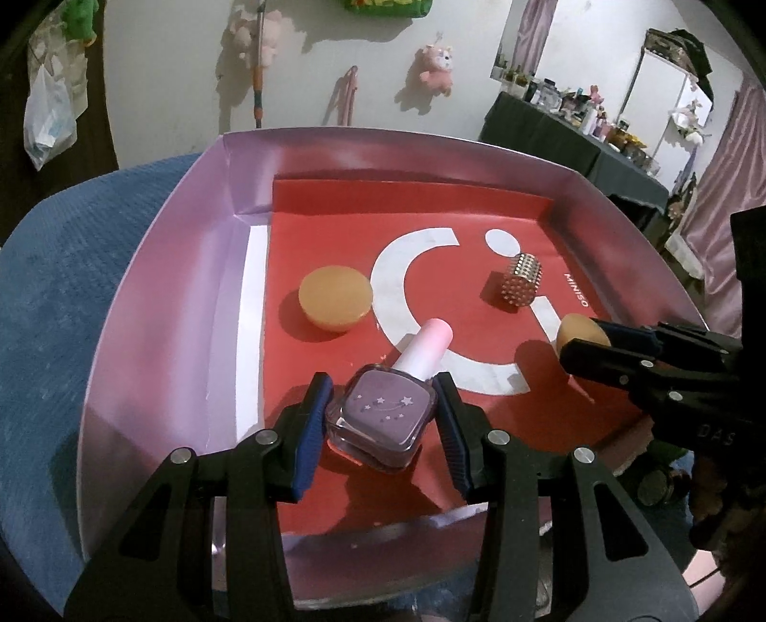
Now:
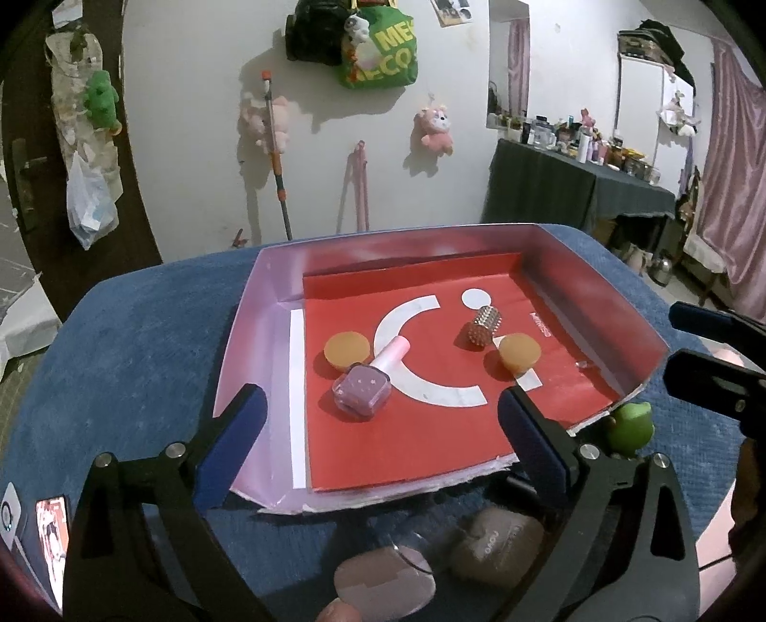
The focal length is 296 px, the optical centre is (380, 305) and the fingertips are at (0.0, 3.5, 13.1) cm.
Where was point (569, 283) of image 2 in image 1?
[598, 246]
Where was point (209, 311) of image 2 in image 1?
[146, 226]
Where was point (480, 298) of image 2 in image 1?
[508, 244]
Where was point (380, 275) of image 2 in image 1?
[381, 190]
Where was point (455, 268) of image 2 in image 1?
[476, 200]
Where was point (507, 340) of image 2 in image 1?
[549, 303]
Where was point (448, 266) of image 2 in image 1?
[468, 194]
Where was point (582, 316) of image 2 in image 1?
[610, 286]
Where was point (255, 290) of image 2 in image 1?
[203, 189]
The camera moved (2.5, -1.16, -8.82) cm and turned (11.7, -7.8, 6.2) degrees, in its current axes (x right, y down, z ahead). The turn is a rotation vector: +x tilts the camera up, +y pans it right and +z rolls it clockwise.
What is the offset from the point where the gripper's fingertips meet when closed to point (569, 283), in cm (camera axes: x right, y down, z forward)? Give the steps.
In image 1: (598, 246)
Lens distortion: too large to triangulate
Depth ≈ 27.4 cm
Right of the camera ≈ 20.5 cm
Down from the camera ≈ -2.4 cm
From the fingertips = (right, down, depth) - fingertips = (20.5, -2.4, 27.4) - (0.0, 3.5, 13.1) = (20.5, -5.9, 14.3) cm
Would closing now pinch that exact spot? no
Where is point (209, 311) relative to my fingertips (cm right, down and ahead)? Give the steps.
In image 1: (146, 226)
Lens distortion: too large to triangulate
Depth ≈ 30.3 cm
Right of the camera ≈ -19.8 cm
Down from the camera ≈ 0.6 cm
From the fingertips = (right, down, depth) - fingertips = (-19.8, 0.6, 30.3) - (0.0, 3.5, 13.1) = (-19.8, -2.9, 17.2) cm
Would closing now pinch that exact spot? no
